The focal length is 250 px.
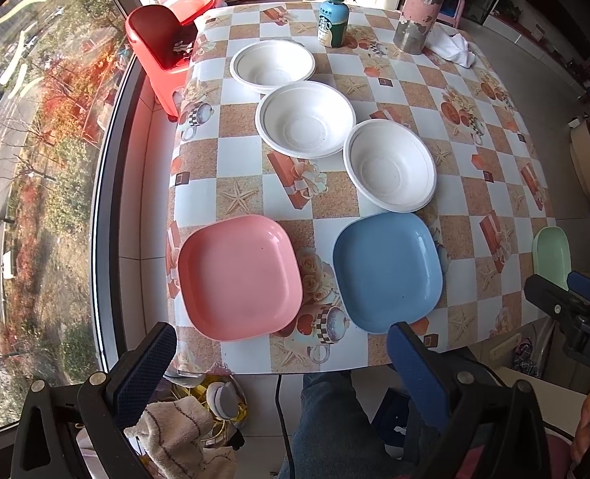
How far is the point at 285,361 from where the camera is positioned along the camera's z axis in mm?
293

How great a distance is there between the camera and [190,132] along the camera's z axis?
33.7 centimetres

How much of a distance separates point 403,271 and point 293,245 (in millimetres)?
153

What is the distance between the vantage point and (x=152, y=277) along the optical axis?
2.601 feet

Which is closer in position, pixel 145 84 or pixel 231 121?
pixel 231 121

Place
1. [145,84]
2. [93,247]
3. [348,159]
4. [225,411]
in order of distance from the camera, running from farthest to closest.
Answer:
[145,84]
[93,247]
[225,411]
[348,159]

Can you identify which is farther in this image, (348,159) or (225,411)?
(225,411)

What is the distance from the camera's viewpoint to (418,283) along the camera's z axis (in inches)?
12.29

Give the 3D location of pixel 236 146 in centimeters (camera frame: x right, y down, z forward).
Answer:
(-8.3, -13.4, 33.8)

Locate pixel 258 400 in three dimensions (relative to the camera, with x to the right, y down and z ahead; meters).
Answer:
(-0.122, 0.572, 0.754)

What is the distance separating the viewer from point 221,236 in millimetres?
300

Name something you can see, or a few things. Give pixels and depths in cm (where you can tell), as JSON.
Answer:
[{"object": "green-capped drink bottle", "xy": [333, 17]}, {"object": "red plastic stool", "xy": [161, 48]}, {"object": "crumpled white cloth", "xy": [452, 46]}, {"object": "pink-and-metal cylindrical container", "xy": [419, 14]}, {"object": "blue square plate", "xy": [387, 270], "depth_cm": 31.3}, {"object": "pink square plate", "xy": [240, 276], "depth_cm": 30.3}]

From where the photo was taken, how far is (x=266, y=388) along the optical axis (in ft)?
2.512

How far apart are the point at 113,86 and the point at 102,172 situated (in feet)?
1.422

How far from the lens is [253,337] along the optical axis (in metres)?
0.295

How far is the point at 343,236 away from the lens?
0.311m

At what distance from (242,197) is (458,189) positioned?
0.334 meters

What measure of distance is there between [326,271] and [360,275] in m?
0.045
